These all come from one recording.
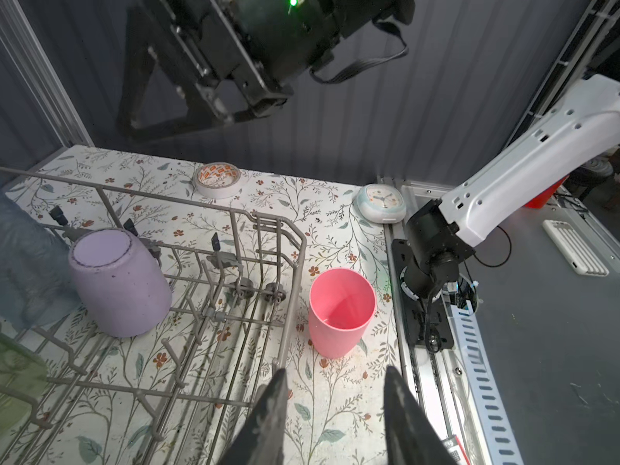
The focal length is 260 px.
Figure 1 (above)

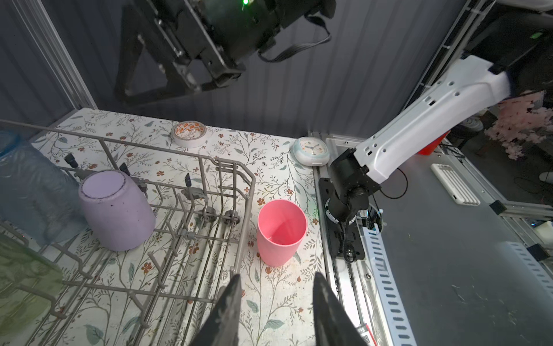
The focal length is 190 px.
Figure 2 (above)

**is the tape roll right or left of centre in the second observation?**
Left.

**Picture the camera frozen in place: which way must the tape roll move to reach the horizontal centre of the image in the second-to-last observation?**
Right.

